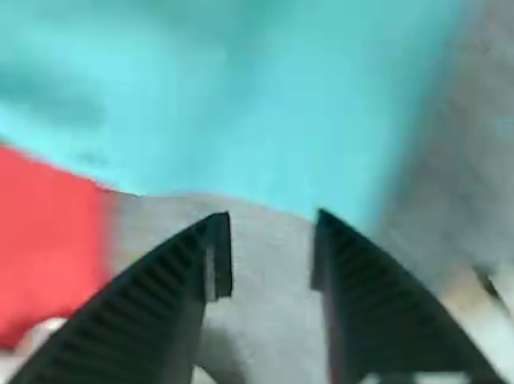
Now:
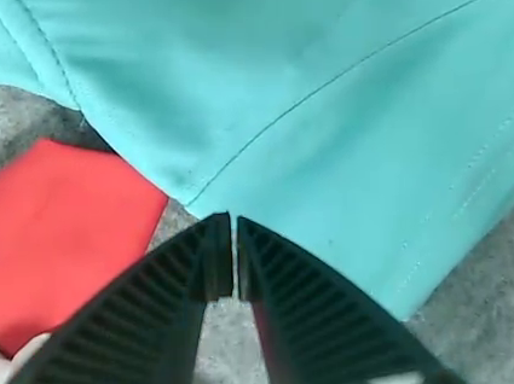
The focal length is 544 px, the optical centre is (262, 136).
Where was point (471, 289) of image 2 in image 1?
[436, 169]
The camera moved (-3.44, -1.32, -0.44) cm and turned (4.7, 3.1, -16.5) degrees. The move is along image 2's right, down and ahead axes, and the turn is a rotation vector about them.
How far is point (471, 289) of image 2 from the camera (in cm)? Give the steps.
Same point in image 1: (436, 169)
Lens distortion: small
Corrected for the turn = (436, 169) rotated by (-4.7, -3.1, 16.5) degrees = (384, 257)
Disparity in x = 384 − 471 = -87 px
Pixels from centre = 384 − 262 = 122 px
Depth = (focal length × move right − pixels from centre × move ahead) ÷ disparity = (544 × (-3.44) − 122 × (-0.44)) ÷ (-87) = (-1871.36 − (-53.68)) ÷ (-87) = -1817.68 ÷ (-87) = 20.9 cm
